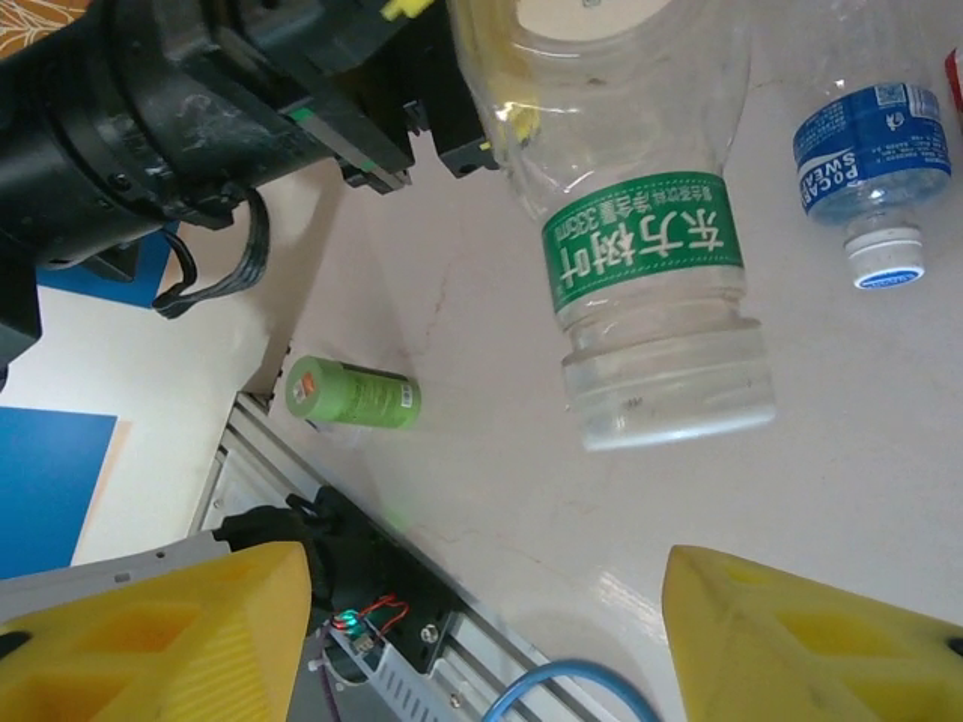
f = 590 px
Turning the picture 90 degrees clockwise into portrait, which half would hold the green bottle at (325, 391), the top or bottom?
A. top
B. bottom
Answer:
A
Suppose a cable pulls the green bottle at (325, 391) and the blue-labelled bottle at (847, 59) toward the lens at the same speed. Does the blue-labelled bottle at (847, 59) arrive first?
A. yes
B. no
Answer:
A
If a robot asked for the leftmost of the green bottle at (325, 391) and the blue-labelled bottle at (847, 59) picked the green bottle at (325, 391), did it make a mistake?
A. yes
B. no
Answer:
B
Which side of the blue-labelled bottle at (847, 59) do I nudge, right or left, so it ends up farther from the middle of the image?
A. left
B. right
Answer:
A
